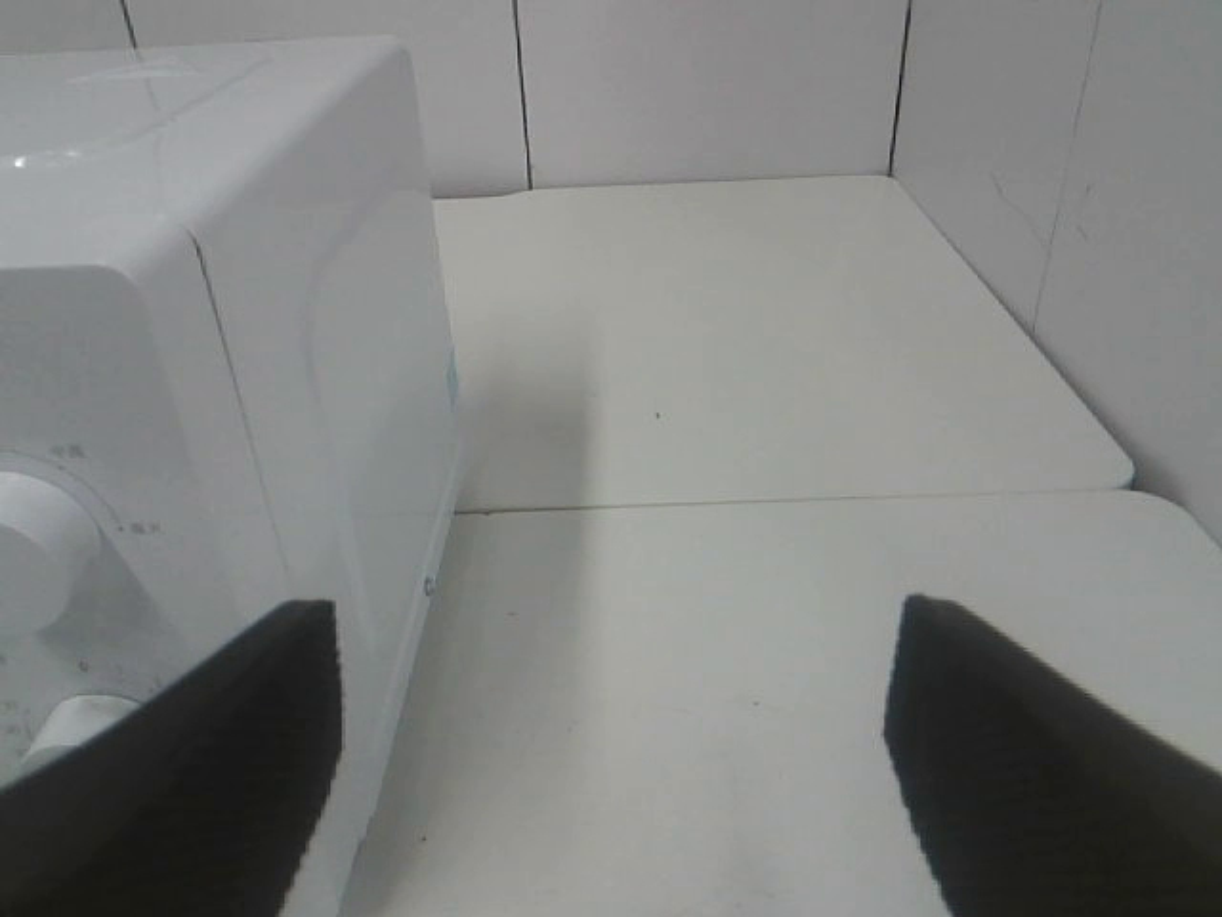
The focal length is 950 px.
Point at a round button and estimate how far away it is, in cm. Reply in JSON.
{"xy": [48, 533], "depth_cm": 22.3}
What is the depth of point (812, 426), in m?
0.609
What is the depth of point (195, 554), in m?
0.241
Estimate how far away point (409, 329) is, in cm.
44.5
